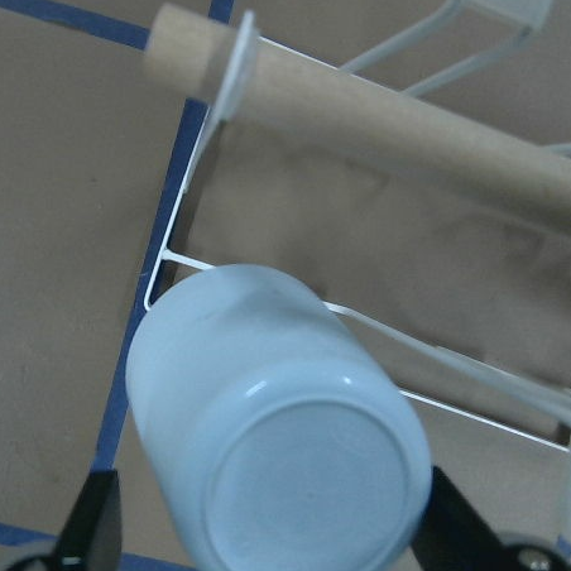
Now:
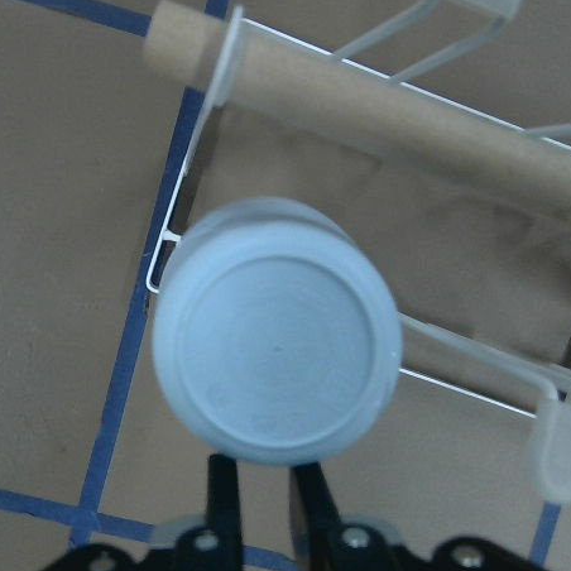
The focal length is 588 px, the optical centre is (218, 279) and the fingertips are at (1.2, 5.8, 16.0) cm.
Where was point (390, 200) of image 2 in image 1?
[398, 218]
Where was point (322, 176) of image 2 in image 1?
[327, 193]
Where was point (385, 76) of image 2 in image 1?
[394, 91]
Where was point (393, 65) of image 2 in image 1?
[401, 80]
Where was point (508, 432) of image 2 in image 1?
[521, 460]
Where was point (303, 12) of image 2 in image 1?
[308, 24]
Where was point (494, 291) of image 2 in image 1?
[505, 312]
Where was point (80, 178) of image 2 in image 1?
[76, 195]
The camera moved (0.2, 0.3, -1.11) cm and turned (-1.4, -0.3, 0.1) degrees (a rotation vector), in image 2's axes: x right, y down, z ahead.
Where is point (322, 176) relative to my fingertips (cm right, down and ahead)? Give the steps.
Same point in image 1: (327, 193)
Lens distortion: small
With the camera's turn undone = (327, 193) rotated by (1.4, 0.3, -0.1) degrees = (330, 178)
Shift in x = 330 − 322 = 8 px, too small to triangulate
Estimated depth ≈ 28.5 cm
Right of the camera = (x − centre x) × depth ÷ focal length = (322 − 218) × 28.5 ÷ 588 = 5.0 cm
Down from the camera = (y − centre y) × depth ÷ focal length = (176 − 279) × 28.5 ÷ 588 = -5.0 cm
Offset = (right, down, depth) − fingertips = (5.0, -5.0, 28.5) − (1.2, 5.8, 16.0) = (3.8, -10.8, 12.5) cm
Is that point where the fingertips would close? no
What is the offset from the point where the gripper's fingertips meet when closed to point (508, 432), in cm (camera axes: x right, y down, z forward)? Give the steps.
Same point in image 1: (521, 460)
Lens distortion: small
With the camera's turn undone = (521, 460) rotated by (1.4, 0.3, -0.1) degrees = (523, 444)
Shift in x = 523 − 508 = 15 px
Pixels from centre = 523 − 218 = 305 px
Depth = (focal length × move right − pixels from centre × move ahead) ÷ shift = (588 × 0.2 − 305 × (-1.11)) ÷ 15 = (117.6 − (-338.55)) ÷ 15 = 456.15 ÷ 15 = 30.4 cm
Right of the camera = (x − centre x) × depth ÷ focal length = (508 − 218) × 30.4 ÷ 588 = 15.0 cm
Down from the camera = (y − centre y) × depth ÷ focal length = (432 − 279) × 30.4 ÷ 588 = 7.9 cm
Offset = (right, down, depth) − fingertips = (15.0, 7.9, 30.4) − (1.2, 5.8, 16.0) = (13.8, 2.1, 14.4) cm
Is that point where the fingertips would close? no
